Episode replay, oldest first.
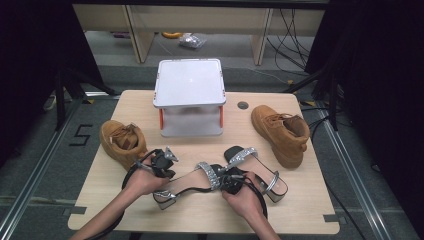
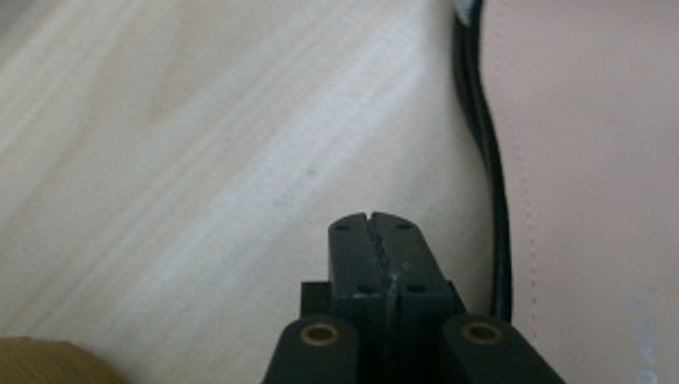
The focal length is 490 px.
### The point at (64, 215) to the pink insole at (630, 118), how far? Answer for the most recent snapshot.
roughly 6.4 inches

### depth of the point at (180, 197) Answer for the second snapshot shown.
roughly 5.5 inches

